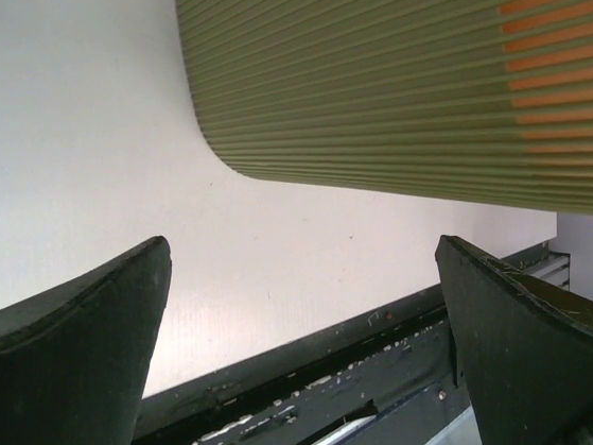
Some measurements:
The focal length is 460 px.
Q: Tell me how much farther the gripper must advance to line up with the green ribbed basket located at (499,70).
A: 35 mm
Q: The green ribbed basket sits on which side of the fingers, left or right?
A: right
